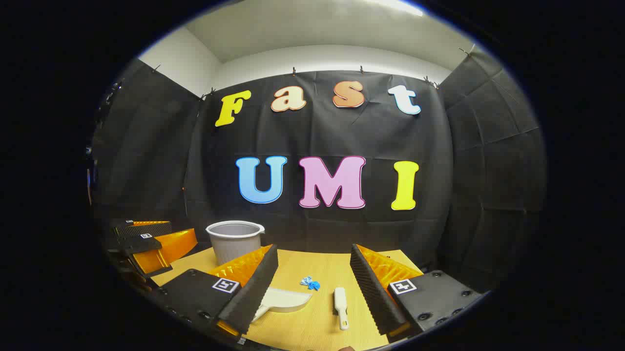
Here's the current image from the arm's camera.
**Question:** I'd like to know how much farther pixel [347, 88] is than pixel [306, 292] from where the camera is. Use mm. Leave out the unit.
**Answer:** 386

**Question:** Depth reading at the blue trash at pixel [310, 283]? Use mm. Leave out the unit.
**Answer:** 479

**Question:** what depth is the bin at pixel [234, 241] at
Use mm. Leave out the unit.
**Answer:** 418

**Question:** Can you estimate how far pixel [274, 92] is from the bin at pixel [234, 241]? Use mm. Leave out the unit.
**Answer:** 972

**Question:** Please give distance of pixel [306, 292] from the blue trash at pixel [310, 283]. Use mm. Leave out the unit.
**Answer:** 55

